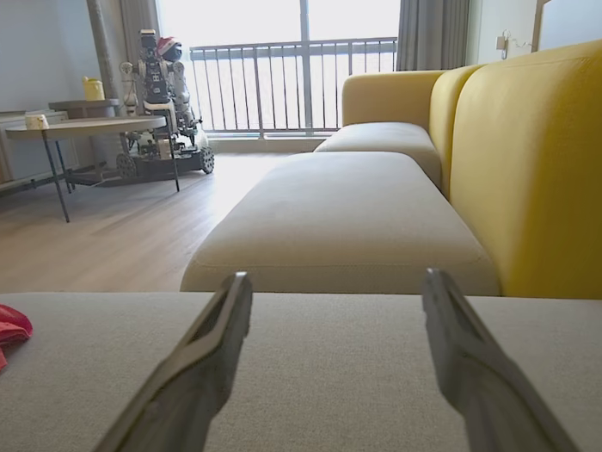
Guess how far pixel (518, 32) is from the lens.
170cm
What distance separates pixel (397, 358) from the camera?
38cm
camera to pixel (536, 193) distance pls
60cm
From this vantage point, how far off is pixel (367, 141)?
184cm
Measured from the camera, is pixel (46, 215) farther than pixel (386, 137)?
yes
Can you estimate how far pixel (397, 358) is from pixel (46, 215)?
230cm
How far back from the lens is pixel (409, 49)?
306cm
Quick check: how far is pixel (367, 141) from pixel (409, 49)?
162cm
